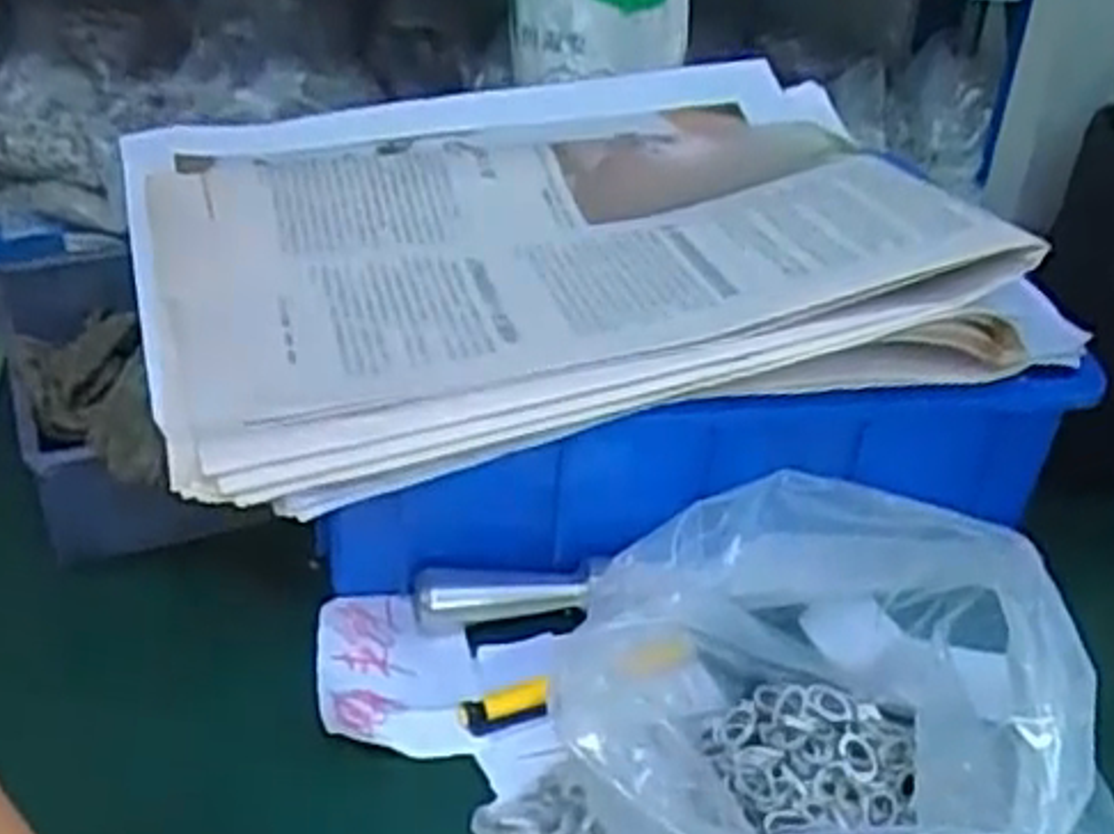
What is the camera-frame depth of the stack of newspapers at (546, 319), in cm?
52.1
